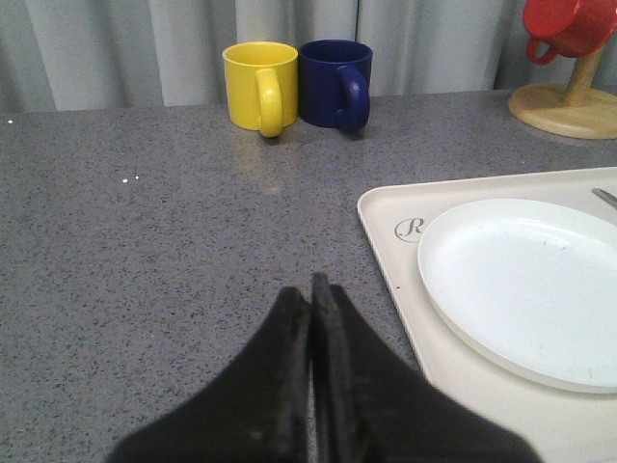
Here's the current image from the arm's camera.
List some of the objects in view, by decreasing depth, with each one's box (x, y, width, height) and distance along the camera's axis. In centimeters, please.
- wooden mug holder: [508, 47, 109, 92], 59.2 cm
- dark blue mug: [298, 40, 74, 92], 53.4 cm
- yellow mug: [223, 41, 75, 97], 51.7 cm
- red mug: [523, 0, 94, 65], 48.2 cm
- white plate: [418, 200, 199, 194], 35.4 cm
- beige tray: [358, 168, 259, 295], 26.9 cm

